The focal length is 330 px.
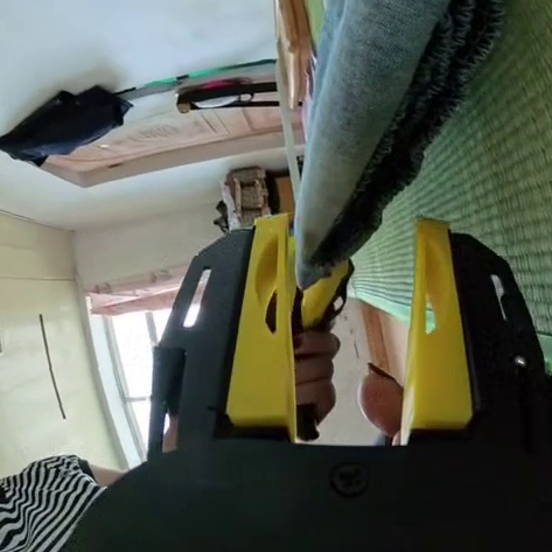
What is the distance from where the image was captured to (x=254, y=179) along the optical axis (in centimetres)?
352.6

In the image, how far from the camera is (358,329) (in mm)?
4396

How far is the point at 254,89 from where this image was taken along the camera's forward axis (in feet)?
6.090

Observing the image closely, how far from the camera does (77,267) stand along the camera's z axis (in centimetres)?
494.6

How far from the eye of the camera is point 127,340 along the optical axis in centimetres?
541.7
